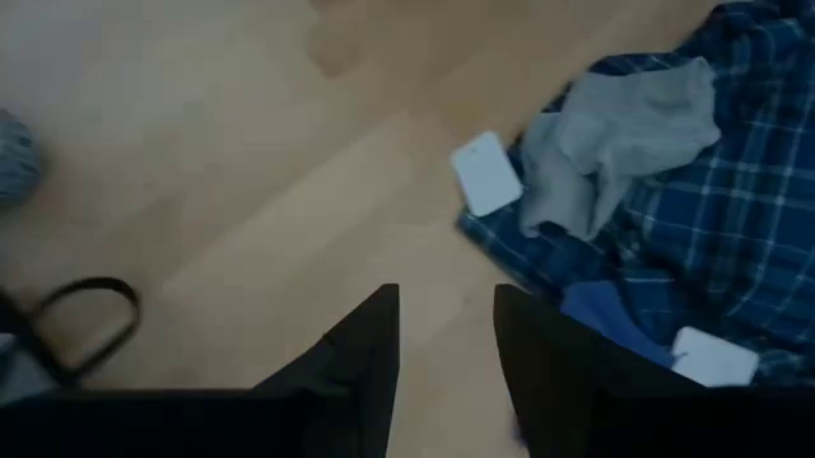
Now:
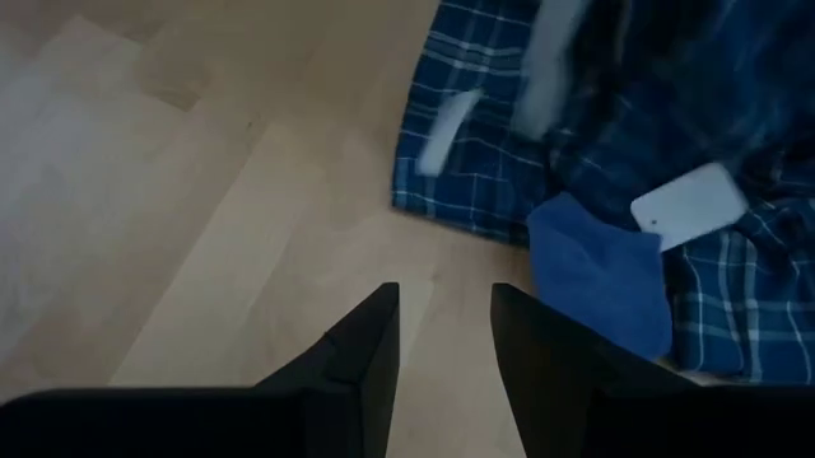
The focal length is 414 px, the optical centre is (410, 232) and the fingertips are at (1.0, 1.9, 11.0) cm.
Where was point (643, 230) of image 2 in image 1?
[671, 353]
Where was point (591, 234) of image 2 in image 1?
[613, 321]
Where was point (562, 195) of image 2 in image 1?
[607, 282]
